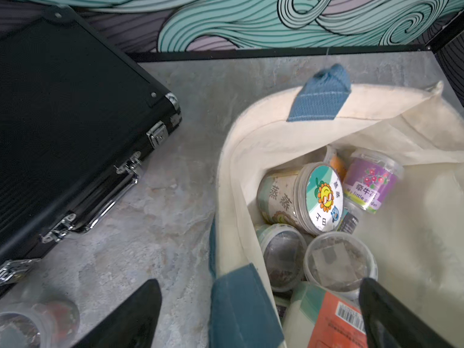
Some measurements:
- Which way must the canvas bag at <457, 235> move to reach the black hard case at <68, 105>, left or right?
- left
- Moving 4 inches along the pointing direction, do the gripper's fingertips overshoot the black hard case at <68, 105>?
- no
